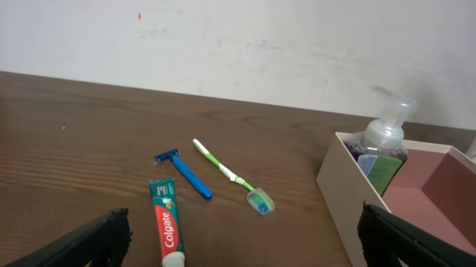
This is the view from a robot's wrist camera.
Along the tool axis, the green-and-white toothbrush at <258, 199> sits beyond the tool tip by 17.9 cm.
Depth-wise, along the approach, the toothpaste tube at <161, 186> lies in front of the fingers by 18.4 cm.
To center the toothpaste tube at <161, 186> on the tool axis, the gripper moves 10.4 cm to the left and 13.0 cm down.
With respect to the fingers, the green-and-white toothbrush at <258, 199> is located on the right.
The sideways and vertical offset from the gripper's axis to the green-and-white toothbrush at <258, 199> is 2.4 cm to the right and 14.6 cm down.
